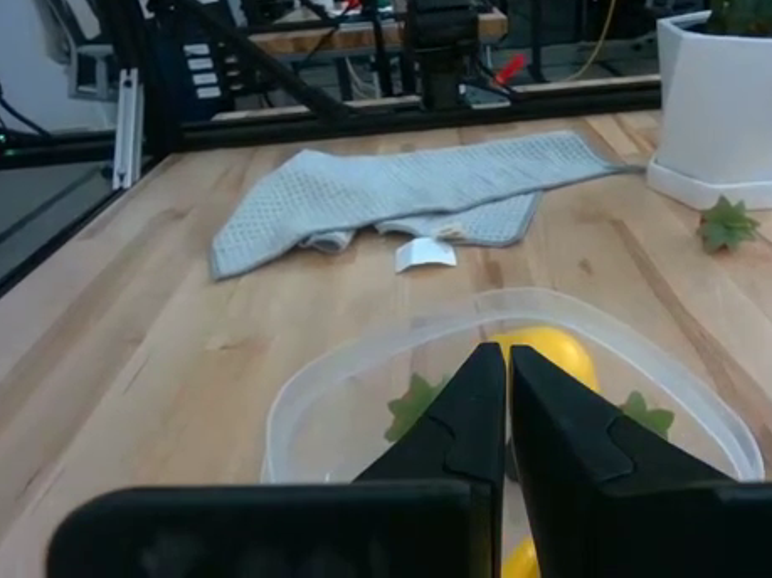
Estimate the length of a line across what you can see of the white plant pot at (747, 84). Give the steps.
Real span ≈ 12.7 cm
Opposite edges: (746, 202), (757, 40)
Apparent span = √((757 - 746)² + (202 - 40)²) = 162 px
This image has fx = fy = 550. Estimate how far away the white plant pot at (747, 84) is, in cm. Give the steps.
Depth = focal length · real span / apparent span = 550 · 12.7 / 162 = 43.1 cm
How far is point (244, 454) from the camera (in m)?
0.272
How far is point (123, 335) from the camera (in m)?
0.366
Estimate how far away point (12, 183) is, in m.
0.638
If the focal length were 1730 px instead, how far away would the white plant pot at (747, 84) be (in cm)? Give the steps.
Depth = focal length · real span / apparent span = 1730 · 12.7 / 162 = 135.6 cm
